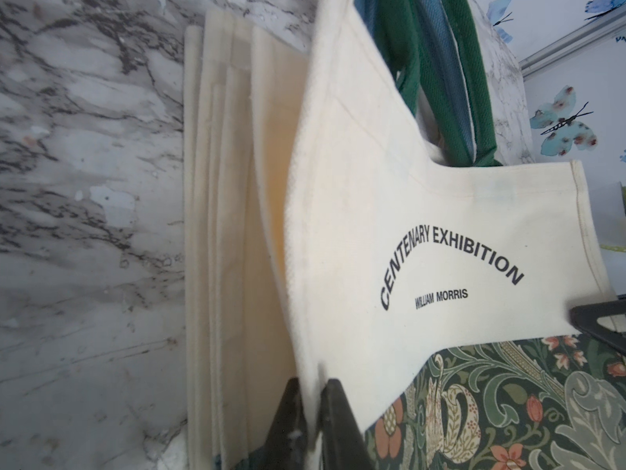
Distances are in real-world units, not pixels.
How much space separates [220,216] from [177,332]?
5.1 centimetres

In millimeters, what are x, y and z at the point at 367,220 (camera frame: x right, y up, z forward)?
(26, 6, 124)

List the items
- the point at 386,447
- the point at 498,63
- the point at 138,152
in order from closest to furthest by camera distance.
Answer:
the point at 138,152, the point at 386,447, the point at 498,63

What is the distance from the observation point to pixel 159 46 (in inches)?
4.87

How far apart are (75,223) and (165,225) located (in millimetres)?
30

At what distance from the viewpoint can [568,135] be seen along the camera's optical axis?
1.975ft

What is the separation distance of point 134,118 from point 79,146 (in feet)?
0.076

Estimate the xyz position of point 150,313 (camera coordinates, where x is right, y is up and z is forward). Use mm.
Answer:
(-67, -30, 107)

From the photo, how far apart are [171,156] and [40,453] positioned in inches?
4.30

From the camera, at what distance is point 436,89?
251 millimetres

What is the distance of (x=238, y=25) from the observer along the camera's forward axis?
0.487 ft

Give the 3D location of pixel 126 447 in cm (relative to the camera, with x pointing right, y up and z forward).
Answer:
(-7.0, -7.4, 9.6)

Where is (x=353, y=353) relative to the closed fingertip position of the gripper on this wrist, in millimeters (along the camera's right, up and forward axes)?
(19, 2, 23)

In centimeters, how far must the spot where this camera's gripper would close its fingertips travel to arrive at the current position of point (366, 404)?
5.1

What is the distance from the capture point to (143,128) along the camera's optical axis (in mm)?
115

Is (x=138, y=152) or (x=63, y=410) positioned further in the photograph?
(x=138, y=152)

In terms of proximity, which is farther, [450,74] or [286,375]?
[450,74]

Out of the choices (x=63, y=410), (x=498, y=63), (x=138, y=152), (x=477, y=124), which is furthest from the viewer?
(x=498, y=63)

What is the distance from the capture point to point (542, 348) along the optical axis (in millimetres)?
219

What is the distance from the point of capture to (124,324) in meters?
0.101

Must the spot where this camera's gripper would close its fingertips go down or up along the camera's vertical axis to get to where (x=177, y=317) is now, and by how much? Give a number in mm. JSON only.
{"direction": "up", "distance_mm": 19}

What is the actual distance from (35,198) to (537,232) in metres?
0.330

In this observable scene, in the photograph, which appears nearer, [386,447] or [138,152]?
[138,152]

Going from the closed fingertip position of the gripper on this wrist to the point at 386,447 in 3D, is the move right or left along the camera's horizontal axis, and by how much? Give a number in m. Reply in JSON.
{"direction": "right", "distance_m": 0.042}

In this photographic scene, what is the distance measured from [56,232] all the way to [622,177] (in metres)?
0.849

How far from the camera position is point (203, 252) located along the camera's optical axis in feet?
0.396

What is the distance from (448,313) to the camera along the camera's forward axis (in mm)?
217
